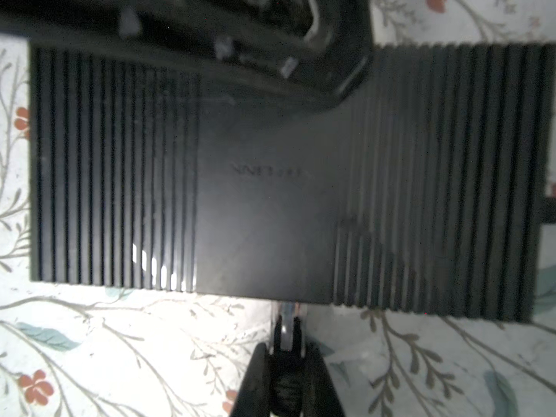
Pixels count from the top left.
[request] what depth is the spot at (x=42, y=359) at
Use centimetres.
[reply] Estimated at 11.2 centimetres.
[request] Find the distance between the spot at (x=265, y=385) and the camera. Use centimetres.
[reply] Looks like 7.3 centimetres.
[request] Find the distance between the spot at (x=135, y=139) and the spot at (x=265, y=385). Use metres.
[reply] I get 0.075 metres.
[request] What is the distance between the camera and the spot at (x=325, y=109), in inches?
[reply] I'd say 2.6 inches.
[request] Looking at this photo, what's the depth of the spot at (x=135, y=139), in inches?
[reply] 2.9 inches, roughly.
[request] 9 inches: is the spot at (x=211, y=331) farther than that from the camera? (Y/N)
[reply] N
